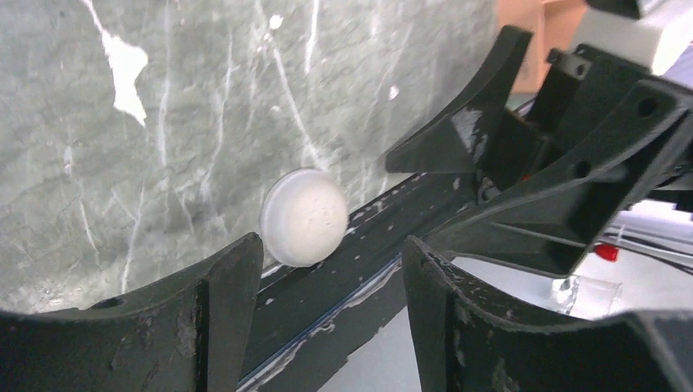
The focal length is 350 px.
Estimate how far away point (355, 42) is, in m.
0.233
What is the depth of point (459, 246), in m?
0.184
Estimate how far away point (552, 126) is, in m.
0.221
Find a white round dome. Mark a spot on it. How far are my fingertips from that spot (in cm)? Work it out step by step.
Where the fingertips would meet: pixel (331, 239), depth ≈ 14.9 cm
White round dome: pixel (304, 216), depth ≈ 21.7 cm
Forward = object depth - fingertip depth = 21.7 - 14.9 = 6.8 cm
Right of the fingertips ≈ -1.9 cm
Down from the fingertips ≈ -0.7 cm
Distance = sqrt(forward^2 + right^2 + down^2) = sqrt(6.8^2 + (-1.9)^2 + (-0.7)^2) = 7.1 cm
